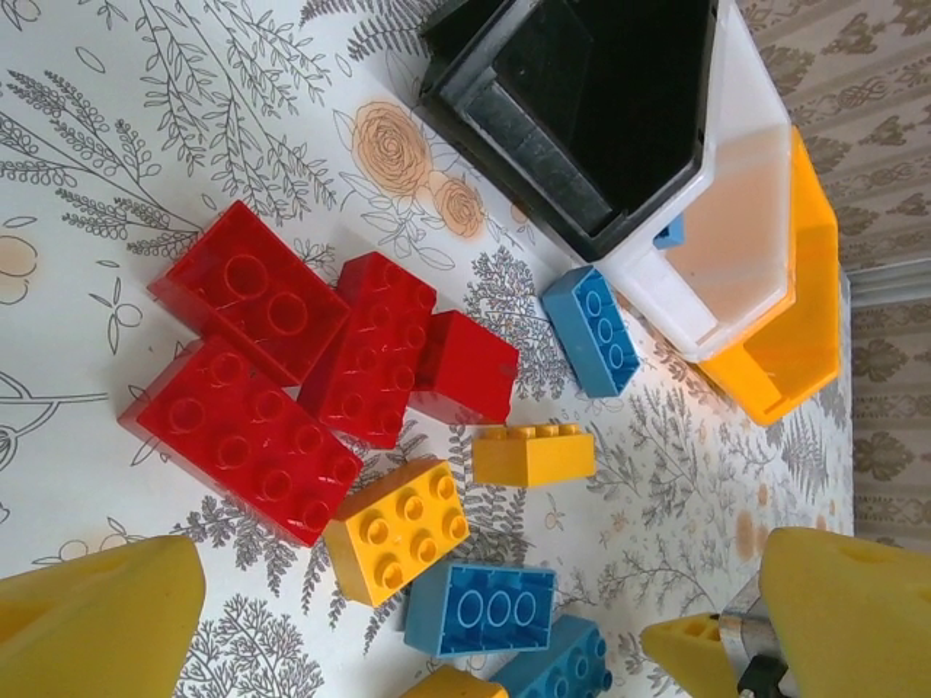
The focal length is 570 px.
**Which side of the red lego at (240,287) would you tap to send it toward the middle of the picture, right or left?
[a] right
[b] left**
b

**If the red lego at (240,287) drifted to the left in the image, would it gain clearance from the yellow lego at (396,527)?
[a] no
[b] yes**
b

**If the camera had to dodge the white container at (722,253), which way should it dodge, left or right?
[a] left
[b] right**
a

